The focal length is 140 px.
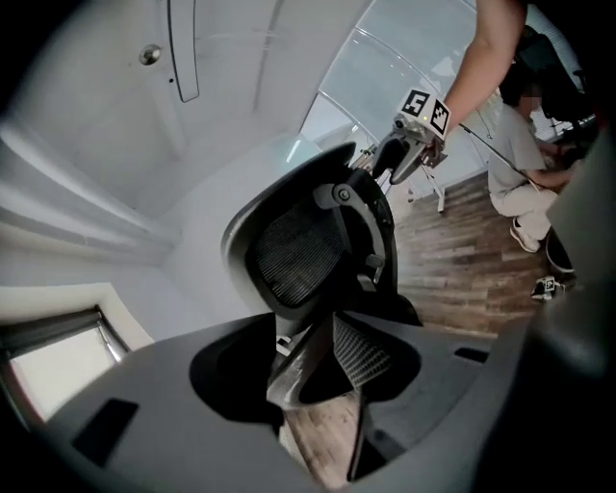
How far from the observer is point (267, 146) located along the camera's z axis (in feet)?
7.49

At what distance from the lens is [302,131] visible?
2526 mm

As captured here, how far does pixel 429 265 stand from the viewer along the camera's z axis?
43.39 inches

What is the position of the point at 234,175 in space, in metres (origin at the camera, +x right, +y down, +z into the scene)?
(-1.161, -1.110, 2.026)

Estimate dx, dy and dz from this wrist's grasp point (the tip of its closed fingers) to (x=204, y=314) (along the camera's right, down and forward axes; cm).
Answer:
(-138.3, 86.2, 148.1)

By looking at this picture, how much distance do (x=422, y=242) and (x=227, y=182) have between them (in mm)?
2751

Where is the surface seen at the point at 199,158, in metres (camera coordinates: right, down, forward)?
(-1.788, -1.449, 1.861)

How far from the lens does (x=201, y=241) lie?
5.720ft

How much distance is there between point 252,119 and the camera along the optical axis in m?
2.16

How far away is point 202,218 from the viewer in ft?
5.87

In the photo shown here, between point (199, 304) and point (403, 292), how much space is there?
2.38m

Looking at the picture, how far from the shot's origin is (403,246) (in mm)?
1599

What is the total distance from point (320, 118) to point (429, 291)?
316.1cm

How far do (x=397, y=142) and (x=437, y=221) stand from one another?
5.770 ft

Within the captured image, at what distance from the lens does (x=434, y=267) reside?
104.2cm

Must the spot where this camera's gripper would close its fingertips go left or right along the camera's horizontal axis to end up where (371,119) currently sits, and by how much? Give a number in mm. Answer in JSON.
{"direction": "right", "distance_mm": 943}

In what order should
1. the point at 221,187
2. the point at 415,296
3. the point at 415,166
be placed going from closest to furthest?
the point at 415,166
the point at 415,296
the point at 221,187

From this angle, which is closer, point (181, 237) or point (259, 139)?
point (181, 237)

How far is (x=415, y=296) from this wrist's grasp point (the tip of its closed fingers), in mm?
1320

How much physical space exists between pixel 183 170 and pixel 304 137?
7.681ft

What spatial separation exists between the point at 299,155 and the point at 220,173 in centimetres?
143.9

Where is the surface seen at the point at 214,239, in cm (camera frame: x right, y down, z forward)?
(-129.6, -9.0, 180.8)

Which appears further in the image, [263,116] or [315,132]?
[315,132]

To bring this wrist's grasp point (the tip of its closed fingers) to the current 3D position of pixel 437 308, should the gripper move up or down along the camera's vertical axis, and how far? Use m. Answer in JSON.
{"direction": "down", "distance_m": 0.395}

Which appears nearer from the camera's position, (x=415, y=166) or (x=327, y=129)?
(x=415, y=166)

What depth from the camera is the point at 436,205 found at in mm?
1572

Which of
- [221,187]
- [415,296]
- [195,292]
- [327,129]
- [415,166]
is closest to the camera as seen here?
[415,166]
